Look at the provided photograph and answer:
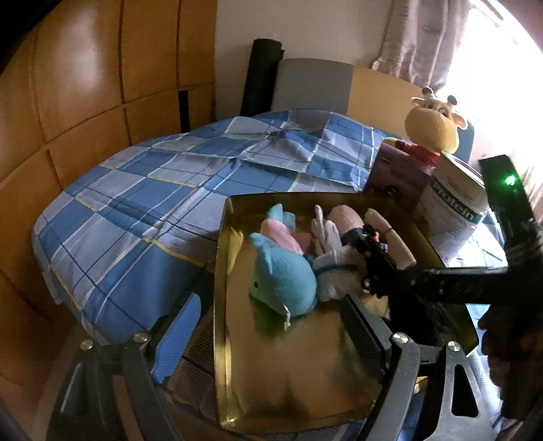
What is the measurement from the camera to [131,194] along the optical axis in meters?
0.372

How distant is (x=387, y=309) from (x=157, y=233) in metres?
0.339

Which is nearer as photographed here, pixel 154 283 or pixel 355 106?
pixel 154 283

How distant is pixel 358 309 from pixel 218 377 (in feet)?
0.362

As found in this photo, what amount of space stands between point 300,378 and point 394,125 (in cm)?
106.7

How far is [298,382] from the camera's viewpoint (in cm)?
15.9

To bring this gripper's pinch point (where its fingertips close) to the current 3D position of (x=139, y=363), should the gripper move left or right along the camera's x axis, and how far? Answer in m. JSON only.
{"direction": "left", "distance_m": 0.046}

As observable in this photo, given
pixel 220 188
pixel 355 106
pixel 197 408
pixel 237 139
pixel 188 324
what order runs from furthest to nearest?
pixel 355 106 → pixel 237 139 → pixel 220 188 → pixel 197 408 → pixel 188 324

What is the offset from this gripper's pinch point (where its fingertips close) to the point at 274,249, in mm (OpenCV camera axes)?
(5, -23, 64)

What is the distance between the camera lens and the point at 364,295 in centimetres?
22.5

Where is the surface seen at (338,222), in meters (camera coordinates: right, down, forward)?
(0.092, -0.019, 0.267)

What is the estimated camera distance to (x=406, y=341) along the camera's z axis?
0.063 meters

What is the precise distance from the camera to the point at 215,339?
14.4 cm

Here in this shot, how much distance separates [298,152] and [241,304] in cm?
43.0

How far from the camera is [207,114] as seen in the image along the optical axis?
117.1 centimetres

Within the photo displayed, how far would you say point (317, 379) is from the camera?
161 millimetres

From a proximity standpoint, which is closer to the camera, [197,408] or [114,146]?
[197,408]

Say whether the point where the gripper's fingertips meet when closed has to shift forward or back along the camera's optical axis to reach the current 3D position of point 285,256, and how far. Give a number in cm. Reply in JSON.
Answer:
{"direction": "forward", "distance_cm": 5.8}

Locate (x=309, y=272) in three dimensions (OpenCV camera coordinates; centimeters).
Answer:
(3.8, 3.4, 19.4)

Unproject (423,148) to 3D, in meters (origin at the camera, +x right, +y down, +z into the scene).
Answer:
(0.309, -0.178, 0.305)

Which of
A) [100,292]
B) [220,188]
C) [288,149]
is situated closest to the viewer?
[100,292]

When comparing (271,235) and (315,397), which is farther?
(271,235)

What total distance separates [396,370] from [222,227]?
21.9 centimetres

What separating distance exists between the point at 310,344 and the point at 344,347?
0.123 feet

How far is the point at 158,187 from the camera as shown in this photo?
1.280 ft

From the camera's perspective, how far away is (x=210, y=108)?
3.862ft

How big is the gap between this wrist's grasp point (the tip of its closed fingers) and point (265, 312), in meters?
0.095
